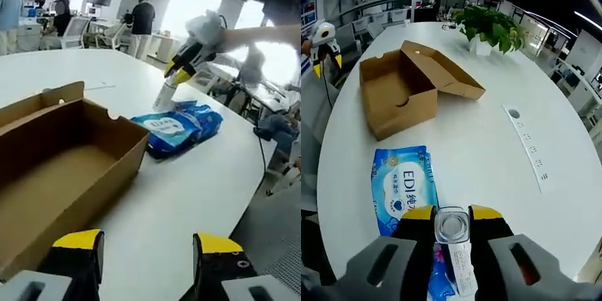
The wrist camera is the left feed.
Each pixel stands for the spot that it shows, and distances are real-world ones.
dist the point at (x=84, y=242) to the point at (x=106, y=79) ... 27.3 inches
estimated depth of the point at (x=80, y=167) ... 12.8 inches
lens-to-point at (x=60, y=78) distance ... 23.7 inches
farther target (the point at (x=106, y=79), the point at (x=255, y=38)) ... the point at (x=106, y=79)
farther target (the point at (x=84, y=242), the point at (x=284, y=207)) ... the point at (x=284, y=207)
the point at (x=80, y=167) to the point at (x=142, y=29) straight line ... 128.5 inches
the point at (x=142, y=29) distance from lens ... 111.5 inches
